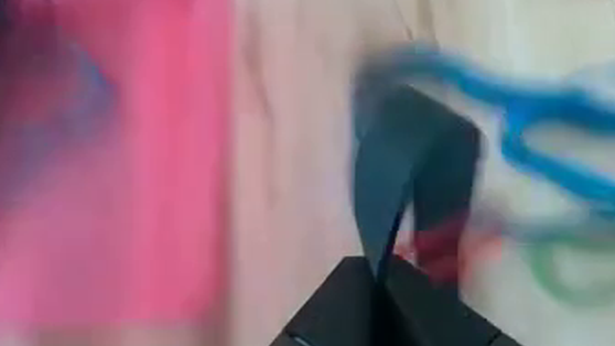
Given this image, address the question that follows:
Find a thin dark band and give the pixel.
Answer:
[385,165]

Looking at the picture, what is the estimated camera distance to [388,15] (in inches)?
10.86

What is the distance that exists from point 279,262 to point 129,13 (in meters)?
0.144

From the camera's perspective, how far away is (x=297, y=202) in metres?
0.252

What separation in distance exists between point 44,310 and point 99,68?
112mm

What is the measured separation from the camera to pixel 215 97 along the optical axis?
27.2 centimetres

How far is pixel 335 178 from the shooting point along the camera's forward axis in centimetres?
25.3

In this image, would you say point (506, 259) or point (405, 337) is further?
point (506, 259)

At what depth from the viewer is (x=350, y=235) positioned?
24.4 cm

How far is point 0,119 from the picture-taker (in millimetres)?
279

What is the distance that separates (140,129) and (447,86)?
0.139 metres

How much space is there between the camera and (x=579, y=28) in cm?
26.2

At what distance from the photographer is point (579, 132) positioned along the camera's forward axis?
245 millimetres

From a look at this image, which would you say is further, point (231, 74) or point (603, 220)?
point (231, 74)

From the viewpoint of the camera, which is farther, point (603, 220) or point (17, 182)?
point (17, 182)

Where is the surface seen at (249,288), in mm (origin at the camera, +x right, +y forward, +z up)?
(-23, 242, -47)

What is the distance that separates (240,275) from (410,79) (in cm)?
11.3

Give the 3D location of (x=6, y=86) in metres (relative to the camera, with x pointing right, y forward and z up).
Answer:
(-0.140, 0.282, 0.040)
